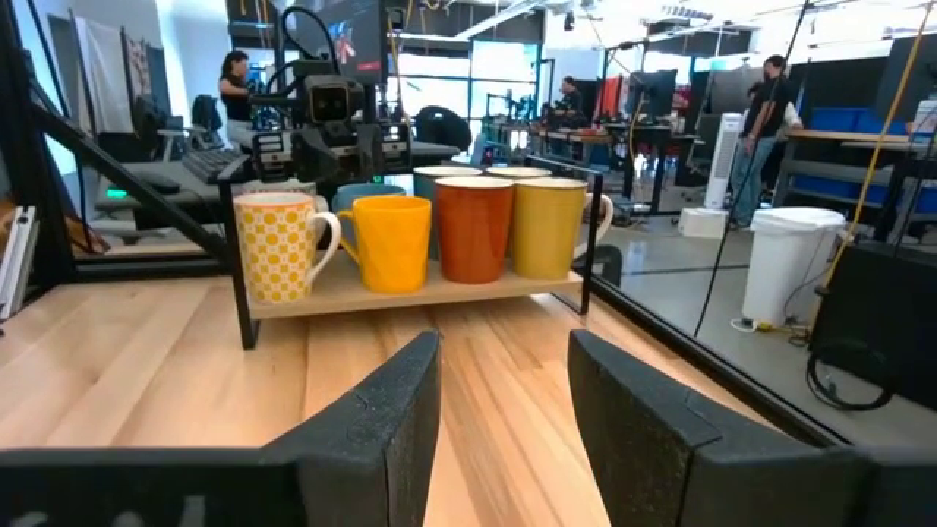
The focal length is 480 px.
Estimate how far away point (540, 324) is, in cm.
58.5
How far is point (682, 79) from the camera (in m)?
4.92
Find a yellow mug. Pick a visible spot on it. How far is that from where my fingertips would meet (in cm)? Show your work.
Where the fingertips would meet: pixel (511, 347), depth ≈ 10.9 cm
Yellow mug: pixel (391, 218), depth ≈ 50.3 cm
Forward = object depth - fingertip depth = 50.3 - 10.9 = 39.4 cm
Right of the fingertips ≈ -8.8 cm
Down from the fingertips ≈ -6.8 cm
Straight-line distance = √(forward² + right² + down²) = √(39.4² + (-8.8)² + (-6.8)²) = 40.9 cm
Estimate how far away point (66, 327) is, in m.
0.53
